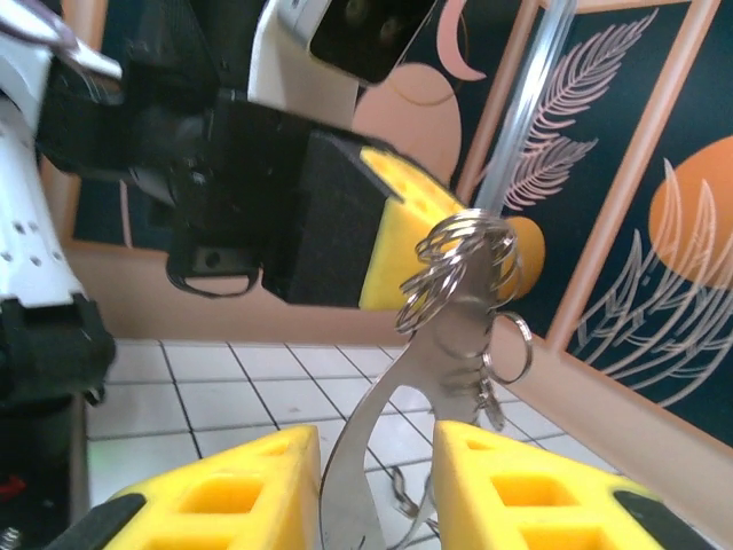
the depth at the spot at [506, 62]? Roughly is fine.
=> Estimated at 892 mm.
Ranking the spot at [648, 325] and the spot at [242, 204] by distance from the camera, which comes out farther?
=> I think the spot at [648, 325].
which one closer to camera, the spot at [391, 38] or the spot at [236, 356]?
=> I'd say the spot at [391, 38].
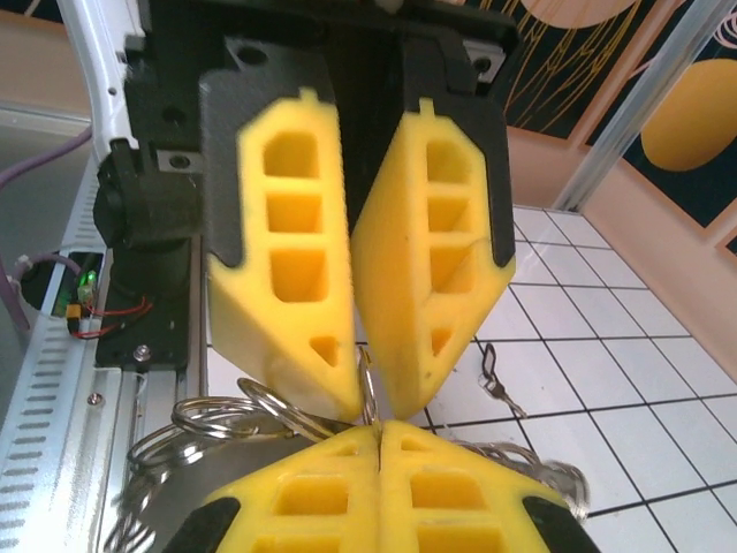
the depth at the spot at [559, 228]? Roughly is fine.
=> Estimated at 811 mm.
Ranking the spot at [726, 176] and the spot at [225, 67] by distance from the camera, which comes out farther?
=> I think the spot at [726, 176].
which one closer to camera, the spot at [417, 300] or the spot at [565, 486]?
=> I'd say the spot at [417, 300].
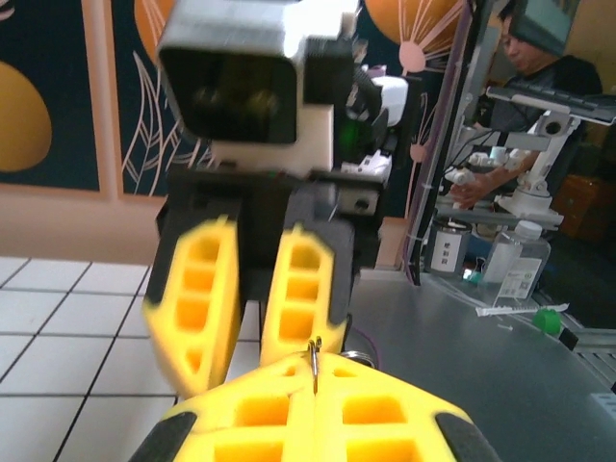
the depth at the spot at [466, 109]? Roughly is fine.
=> Estimated at 672 mm.
Ranking the spot at [337, 52] and the spot at [286, 155] by distance from the camera, which comes out farther?
=> I think the spot at [286, 155].
which one closer to camera, the spot at [236, 30] or the spot at [219, 223]?
=> I'd say the spot at [236, 30].
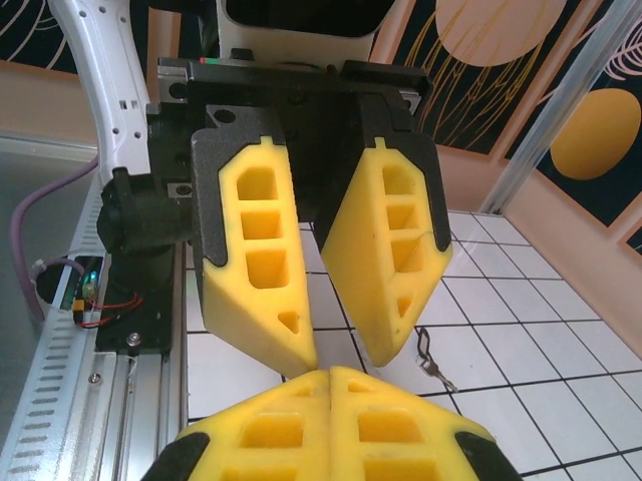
the depth at the spot at [400, 72]? Roughly is fine.
=> Estimated at 144 mm.
Ranking the spot at [167, 116] and the spot at [504, 207] by distance from the camera, which comes out farther?
=> I think the spot at [504, 207].
which one closer to camera, the spot at [41, 408] or the spot at [466, 123]?
=> I'd say the spot at [41, 408].
